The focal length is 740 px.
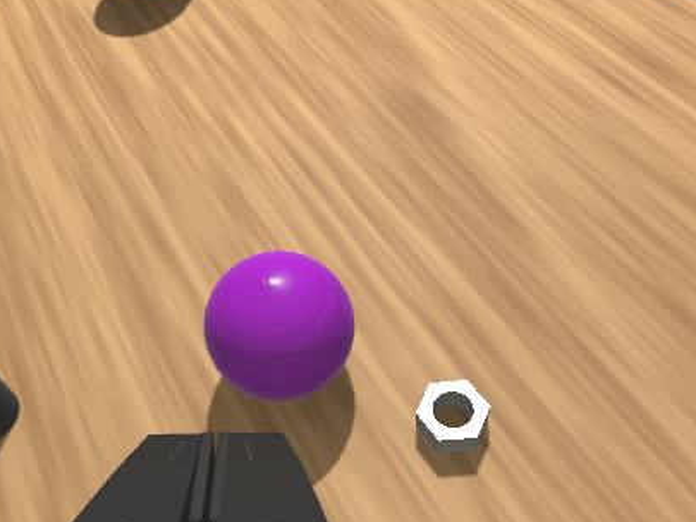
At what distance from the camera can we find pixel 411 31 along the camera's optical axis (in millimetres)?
298

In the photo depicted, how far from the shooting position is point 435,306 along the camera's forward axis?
0.217 metres

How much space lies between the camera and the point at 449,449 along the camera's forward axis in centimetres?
18.7

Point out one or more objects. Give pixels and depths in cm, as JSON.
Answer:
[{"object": "ball", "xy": [279, 327], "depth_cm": 17.3}, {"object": "nut", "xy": [452, 399], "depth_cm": 19.4}]

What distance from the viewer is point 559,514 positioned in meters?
0.178

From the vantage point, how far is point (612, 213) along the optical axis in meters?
0.233

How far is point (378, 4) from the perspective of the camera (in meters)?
0.311

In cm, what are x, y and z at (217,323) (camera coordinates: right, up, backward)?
(-3.2, -1.6, -17.9)

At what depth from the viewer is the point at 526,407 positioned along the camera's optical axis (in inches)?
7.69

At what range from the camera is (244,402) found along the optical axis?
202mm
